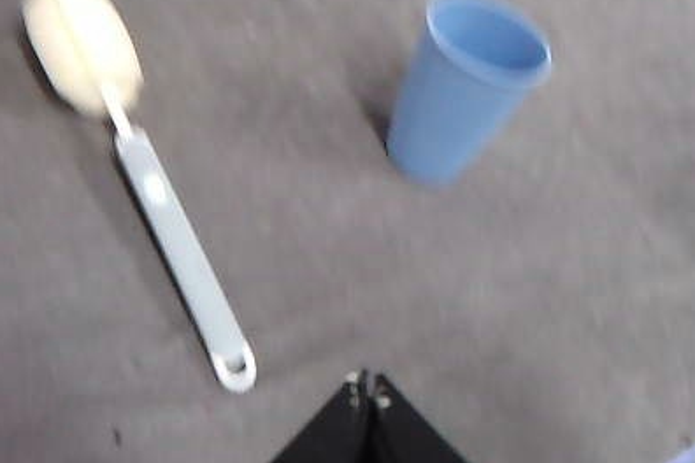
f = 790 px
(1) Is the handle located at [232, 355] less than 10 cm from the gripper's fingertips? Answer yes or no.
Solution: no
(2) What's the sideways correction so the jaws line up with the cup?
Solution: Probably 5.4 cm right.
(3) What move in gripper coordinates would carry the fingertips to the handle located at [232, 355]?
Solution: It's 6.7 cm left, 12.0 cm down and 23.6 cm forward.
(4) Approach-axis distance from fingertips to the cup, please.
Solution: Something like 36.6 cm.
